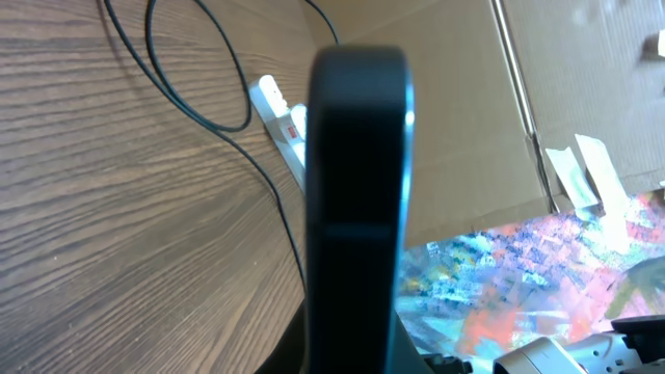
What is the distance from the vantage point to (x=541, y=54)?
796 mm

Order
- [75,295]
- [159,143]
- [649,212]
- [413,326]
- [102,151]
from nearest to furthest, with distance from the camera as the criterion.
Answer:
[75,295]
[102,151]
[159,143]
[649,212]
[413,326]

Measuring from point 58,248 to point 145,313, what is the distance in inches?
2.91

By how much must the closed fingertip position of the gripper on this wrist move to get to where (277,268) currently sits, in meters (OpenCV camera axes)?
(-0.068, 0.067, 0.325)

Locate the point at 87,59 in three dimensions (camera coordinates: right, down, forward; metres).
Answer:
(-0.192, -0.100, 0.261)

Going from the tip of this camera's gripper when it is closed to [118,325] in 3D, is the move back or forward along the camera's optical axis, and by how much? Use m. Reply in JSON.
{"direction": "forward", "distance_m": 0.128}

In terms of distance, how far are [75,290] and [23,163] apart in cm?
8.3

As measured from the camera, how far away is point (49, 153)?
215 millimetres

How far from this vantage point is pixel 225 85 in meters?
0.433

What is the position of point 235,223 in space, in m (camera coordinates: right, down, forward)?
(-0.107, 0.040, 0.368)

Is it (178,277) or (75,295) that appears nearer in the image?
(75,295)

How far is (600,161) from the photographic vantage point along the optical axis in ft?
2.730

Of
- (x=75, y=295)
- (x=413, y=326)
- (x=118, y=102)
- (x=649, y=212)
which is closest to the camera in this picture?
(x=75, y=295)

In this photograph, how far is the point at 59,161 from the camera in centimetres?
22.0

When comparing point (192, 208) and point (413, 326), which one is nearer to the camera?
point (192, 208)

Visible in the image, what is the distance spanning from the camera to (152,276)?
25.7 centimetres

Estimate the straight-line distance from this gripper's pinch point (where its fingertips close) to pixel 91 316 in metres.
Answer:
0.195

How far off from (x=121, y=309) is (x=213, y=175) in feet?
0.536

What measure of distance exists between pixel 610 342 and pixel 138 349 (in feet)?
1.651

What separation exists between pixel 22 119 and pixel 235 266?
0.209 m

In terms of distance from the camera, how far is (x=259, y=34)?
0.580 metres

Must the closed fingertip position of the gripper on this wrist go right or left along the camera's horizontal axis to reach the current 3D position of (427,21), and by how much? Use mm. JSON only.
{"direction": "right", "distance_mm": 233}

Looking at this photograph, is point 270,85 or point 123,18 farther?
point 270,85

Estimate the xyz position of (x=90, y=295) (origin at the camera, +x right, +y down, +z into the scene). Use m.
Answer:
(-0.154, 0.069, 0.213)

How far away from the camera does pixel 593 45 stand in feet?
2.526

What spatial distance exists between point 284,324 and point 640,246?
3.253 feet

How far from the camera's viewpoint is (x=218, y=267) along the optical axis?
12.81 inches
